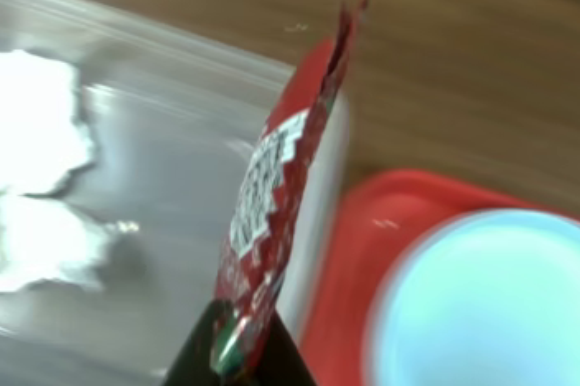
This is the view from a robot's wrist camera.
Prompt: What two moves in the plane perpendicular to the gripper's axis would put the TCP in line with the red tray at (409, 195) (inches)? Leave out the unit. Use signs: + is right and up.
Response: 4.1, -4.3

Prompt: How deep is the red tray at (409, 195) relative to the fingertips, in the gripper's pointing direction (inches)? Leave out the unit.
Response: 8.5

